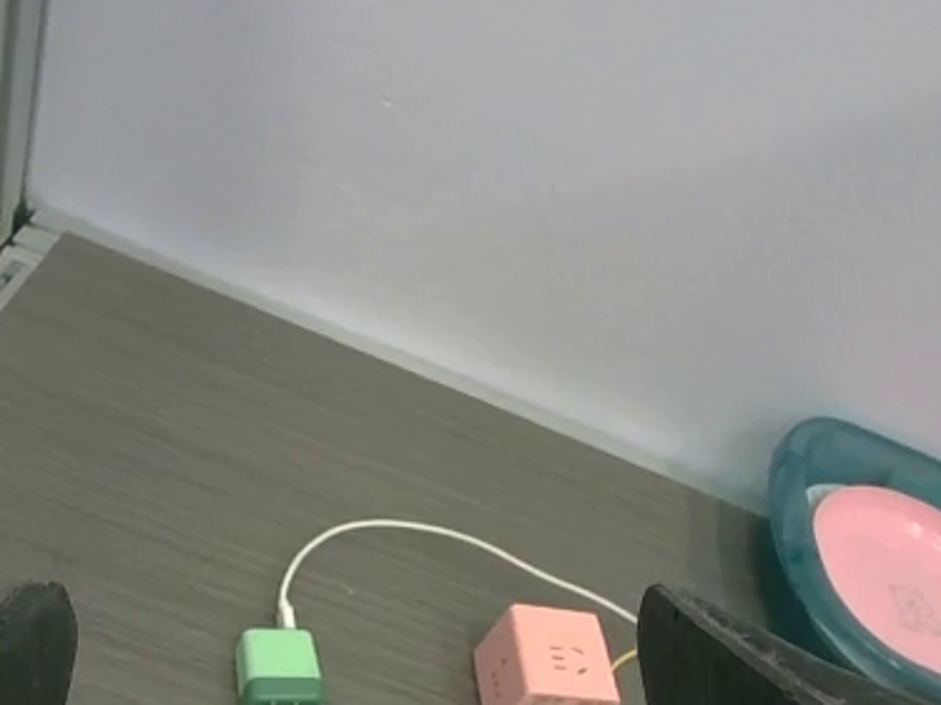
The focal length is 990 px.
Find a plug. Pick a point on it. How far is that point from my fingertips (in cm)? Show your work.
Where the fingertips would meet: pixel (354, 613), depth ≈ 14.9 cm
Plug: pixel (277, 661), depth ≈ 52.5 cm
Ahead = object depth − fingertip depth = 52.5 − 14.9 = 37.6 cm
Right of the fingertips ≈ -4.9 cm
Down from the fingertips ≈ 7.2 cm
Straight-line distance = √(ahead² + right² + down²) = √(37.6² + (-4.9)² + 7.2²) = 38.6 cm
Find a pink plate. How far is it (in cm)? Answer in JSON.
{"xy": [912, 573], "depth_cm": 75.3}
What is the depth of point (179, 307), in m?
0.723
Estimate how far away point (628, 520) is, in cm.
74.2
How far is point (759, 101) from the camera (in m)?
0.622
